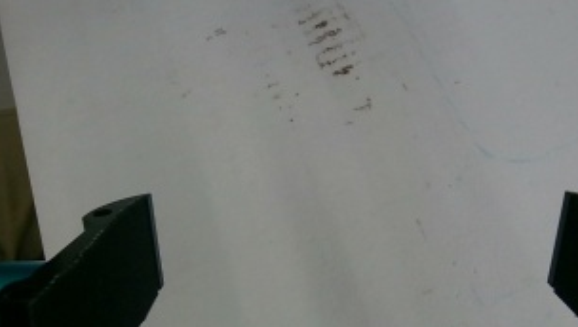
Tell me the distance from the viewpoint to the spot at pixel (x=303, y=130).
A: 7.8 inches
B: 25.7 inches
C: 11.6 inches
D: 17.3 inches
C
How far off is the smudges at (x=331, y=40) from whoever took this picture?
A: 1.5 inches
B: 3.0 inches
C: 6.1 inches
D: 12.6 inches
D
How far does the camera sit from the spot at pixel (x=291, y=149)?
A: 6.2 inches
B: 1.9 inches
C: 3.4 inches
D: 11.4 inches
D
What's the length of the vector from the spot at pixel (x=303, y=130) to the spot at pixel (x=356, y=168)?
A: 1.8 inches
B: 1.0 inches
A
